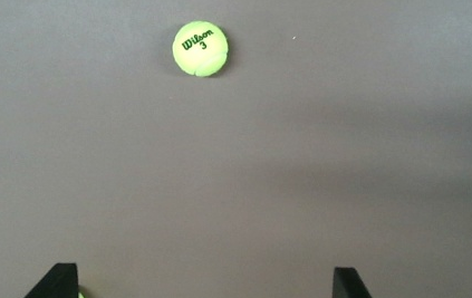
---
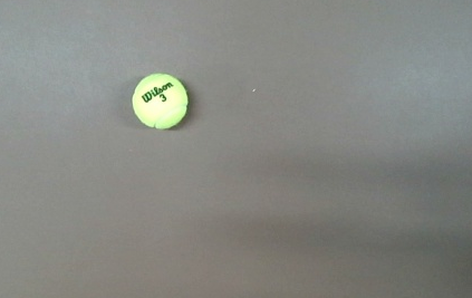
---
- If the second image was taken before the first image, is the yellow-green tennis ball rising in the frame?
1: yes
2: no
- 1
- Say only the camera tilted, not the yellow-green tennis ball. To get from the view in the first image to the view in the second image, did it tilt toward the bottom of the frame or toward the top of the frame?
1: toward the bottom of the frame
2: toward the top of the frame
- 2
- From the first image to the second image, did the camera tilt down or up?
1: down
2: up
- 2
